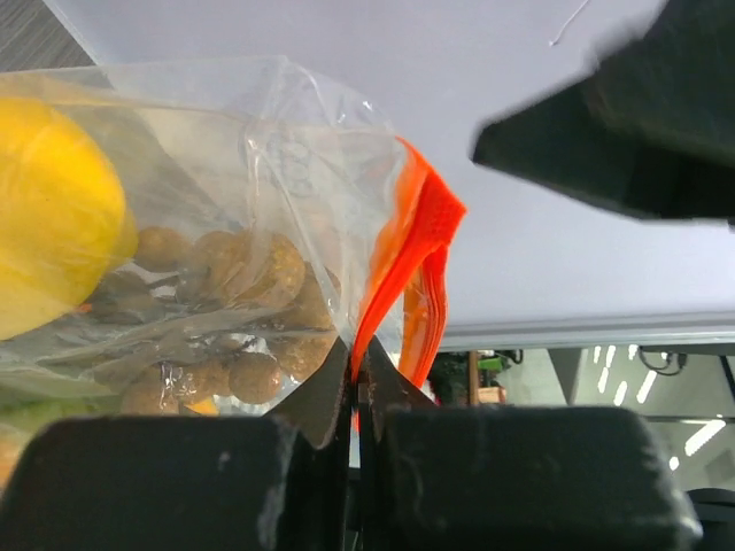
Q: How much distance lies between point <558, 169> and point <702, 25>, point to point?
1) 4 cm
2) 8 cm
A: 2)
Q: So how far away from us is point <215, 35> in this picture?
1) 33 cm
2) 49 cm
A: 1)
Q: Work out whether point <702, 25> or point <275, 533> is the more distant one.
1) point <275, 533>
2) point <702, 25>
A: 2)
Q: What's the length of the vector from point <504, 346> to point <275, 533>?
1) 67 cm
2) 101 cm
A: 1)
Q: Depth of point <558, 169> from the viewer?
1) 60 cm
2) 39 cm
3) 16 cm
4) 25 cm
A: 3)
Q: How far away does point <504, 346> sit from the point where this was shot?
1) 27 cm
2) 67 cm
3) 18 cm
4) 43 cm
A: 2)
